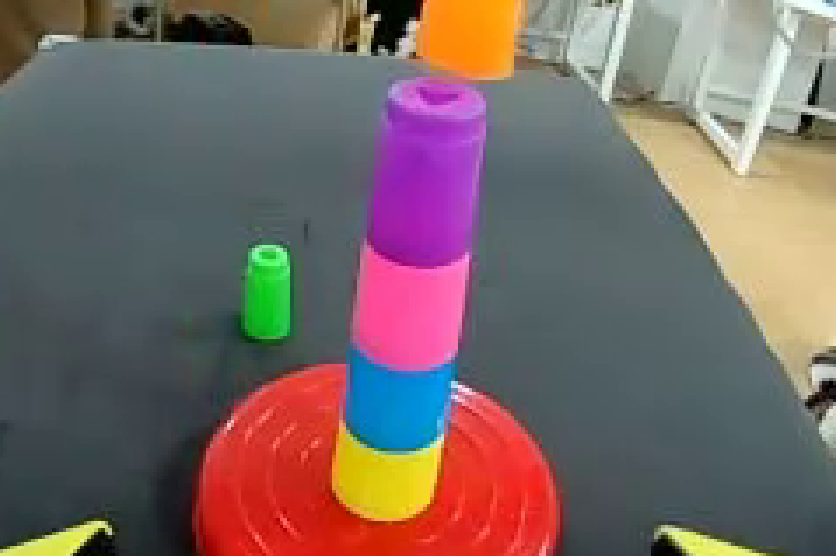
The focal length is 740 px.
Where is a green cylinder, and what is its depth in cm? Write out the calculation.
Location: (267, 291)
Edges: (267, 243), (267, 340)
Apparent size = 340 − 243 = 97 px
Physical size ≈ 5.8 cm
Depth = focal length × physical size ÷ apparent size = 740 × 5.8 ÷ 97 = 44.2 cm
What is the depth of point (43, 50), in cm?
81.9
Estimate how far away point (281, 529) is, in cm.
30.1
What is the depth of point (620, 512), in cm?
35.7
